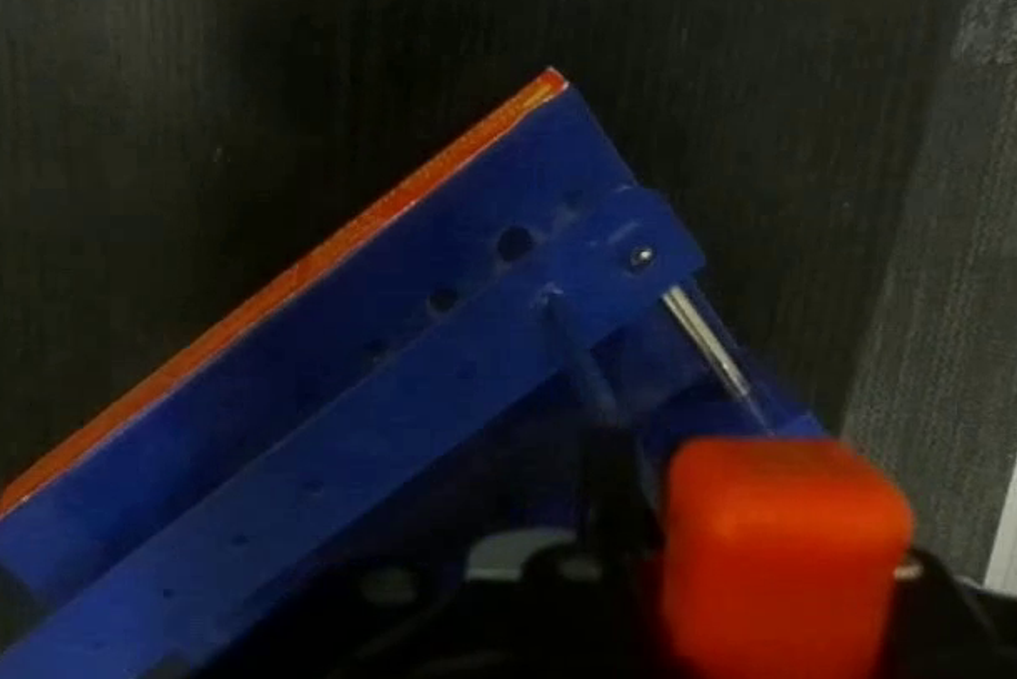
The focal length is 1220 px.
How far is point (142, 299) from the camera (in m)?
0.30
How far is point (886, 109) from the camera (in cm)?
28.9
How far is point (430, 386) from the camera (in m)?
0.19
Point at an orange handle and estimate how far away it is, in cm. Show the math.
Position in the image: (782, 603)
Endpoints: (661, 614), (889, 624)
Apparent size = sqrt((889 - 661)**2 + (624 - 614)**2) = 228 px
True size ~ 2.1 cm
Depth = focal length * true size / apparent size = 1220 * 2.1 / 228 = 11.2 cm
